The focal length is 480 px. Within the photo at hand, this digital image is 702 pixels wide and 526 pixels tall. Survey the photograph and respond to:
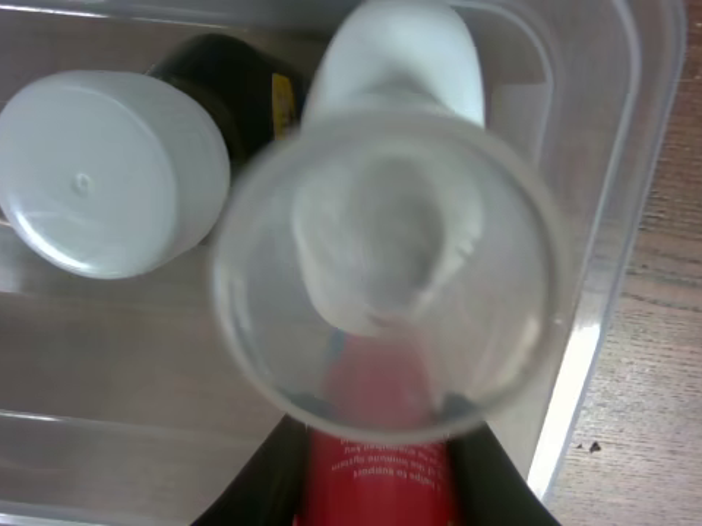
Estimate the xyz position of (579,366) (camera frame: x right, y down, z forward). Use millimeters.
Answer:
(99, 44, 202)

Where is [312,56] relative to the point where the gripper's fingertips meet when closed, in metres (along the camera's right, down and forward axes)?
(-0.015, -0.107, 0.071)

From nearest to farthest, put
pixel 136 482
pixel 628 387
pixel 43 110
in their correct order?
1. pixel 43 110
2. pixel 628 387
3. pixel 136 482

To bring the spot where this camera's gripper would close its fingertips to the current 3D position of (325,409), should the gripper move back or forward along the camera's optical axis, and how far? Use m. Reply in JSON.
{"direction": "back", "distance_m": 0.019}

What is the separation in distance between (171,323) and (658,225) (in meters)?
0.203

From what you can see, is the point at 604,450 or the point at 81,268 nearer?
the point at 81,268

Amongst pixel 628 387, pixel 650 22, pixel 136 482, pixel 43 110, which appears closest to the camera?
pixel 43 110

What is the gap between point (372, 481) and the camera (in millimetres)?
68

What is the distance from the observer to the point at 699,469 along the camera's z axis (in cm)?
21.7

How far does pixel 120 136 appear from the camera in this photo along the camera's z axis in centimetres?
6.5

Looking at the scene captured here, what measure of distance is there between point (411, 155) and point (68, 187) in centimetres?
4.9

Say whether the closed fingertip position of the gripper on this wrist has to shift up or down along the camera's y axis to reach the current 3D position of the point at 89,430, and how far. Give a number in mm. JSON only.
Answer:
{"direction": "down", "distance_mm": 48}

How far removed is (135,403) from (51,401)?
0.136 feet

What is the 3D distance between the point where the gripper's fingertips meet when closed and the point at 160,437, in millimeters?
173

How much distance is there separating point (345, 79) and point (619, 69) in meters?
0.136

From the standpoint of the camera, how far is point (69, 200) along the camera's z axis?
0.068 meters

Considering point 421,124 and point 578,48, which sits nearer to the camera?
point 421,124

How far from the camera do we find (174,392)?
0.221m

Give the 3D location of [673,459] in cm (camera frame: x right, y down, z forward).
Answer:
(15.0, 9.1, 21.6)

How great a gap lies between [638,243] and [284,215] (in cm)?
16.5

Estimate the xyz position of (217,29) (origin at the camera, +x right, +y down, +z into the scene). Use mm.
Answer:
(-47, -82, 165)

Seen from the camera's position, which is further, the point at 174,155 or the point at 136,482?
the point at 136,482

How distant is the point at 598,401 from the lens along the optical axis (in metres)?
0.208

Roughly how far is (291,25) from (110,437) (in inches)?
8.13

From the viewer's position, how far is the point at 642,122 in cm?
16.8

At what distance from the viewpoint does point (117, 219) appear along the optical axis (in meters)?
0.068

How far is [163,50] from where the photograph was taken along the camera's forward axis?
0.170m
